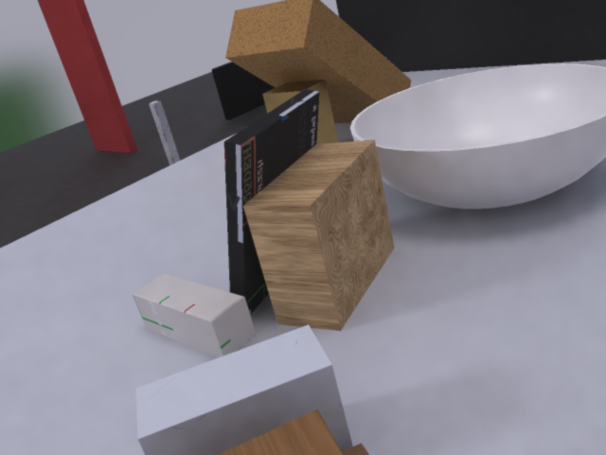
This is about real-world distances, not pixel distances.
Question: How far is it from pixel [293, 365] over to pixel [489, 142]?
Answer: 343 millimetres

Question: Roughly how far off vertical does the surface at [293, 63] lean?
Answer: 52 deg

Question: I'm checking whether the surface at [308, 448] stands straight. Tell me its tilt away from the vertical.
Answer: 81 deg

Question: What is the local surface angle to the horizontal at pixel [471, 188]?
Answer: 58 deg

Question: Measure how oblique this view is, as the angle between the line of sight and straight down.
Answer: 66 deg

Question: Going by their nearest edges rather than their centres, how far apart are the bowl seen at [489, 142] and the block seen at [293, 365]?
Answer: 157 millimetres

